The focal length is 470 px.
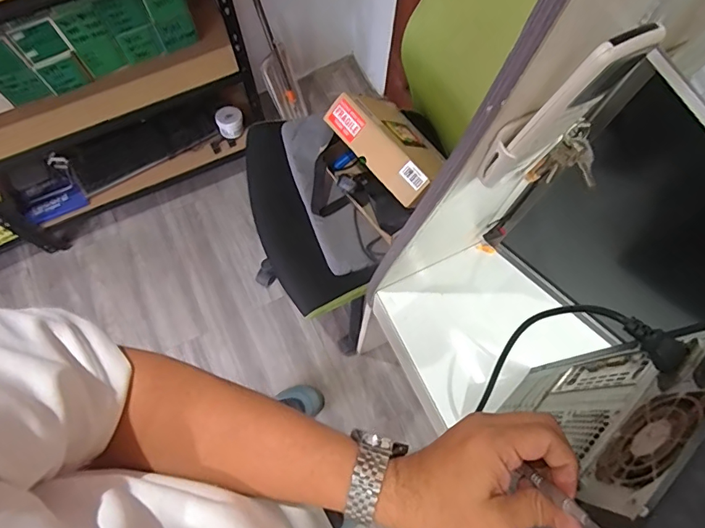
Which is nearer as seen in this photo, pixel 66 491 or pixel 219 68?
pixel 66 491

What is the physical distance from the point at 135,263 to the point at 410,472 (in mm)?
1397

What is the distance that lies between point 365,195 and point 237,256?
584mm

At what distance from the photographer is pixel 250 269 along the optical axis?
57.49 inches

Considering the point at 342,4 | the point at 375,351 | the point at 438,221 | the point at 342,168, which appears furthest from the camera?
the point at 342,4

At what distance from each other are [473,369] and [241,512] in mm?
423

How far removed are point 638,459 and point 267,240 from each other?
1.186 m

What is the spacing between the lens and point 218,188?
1554mm

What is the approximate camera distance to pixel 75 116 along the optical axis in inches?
44.58

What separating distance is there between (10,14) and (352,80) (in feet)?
3.543

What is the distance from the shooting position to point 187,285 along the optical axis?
4.835 feet

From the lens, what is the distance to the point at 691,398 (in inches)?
11.82

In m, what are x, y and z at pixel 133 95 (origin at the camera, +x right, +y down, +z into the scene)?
(-0.547, -0.419, 1.164)

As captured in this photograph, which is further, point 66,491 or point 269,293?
point 269,293

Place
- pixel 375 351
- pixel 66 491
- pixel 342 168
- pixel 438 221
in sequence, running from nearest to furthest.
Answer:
pixel 66 491 → pixel 438 221 → pixel 342 168 → pixel 375 351

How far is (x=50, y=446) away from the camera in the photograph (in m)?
0.258

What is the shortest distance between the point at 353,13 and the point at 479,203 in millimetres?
1318

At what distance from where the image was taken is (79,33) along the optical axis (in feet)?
3.558

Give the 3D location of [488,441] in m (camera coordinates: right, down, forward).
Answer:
(0.091, 0.119, 0.313)

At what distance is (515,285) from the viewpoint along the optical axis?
712mm

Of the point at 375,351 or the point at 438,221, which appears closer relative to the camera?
the point at 438,221

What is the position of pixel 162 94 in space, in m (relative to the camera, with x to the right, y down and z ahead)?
(-0.477, -0.425, 1.173)

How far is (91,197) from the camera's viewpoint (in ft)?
4.546
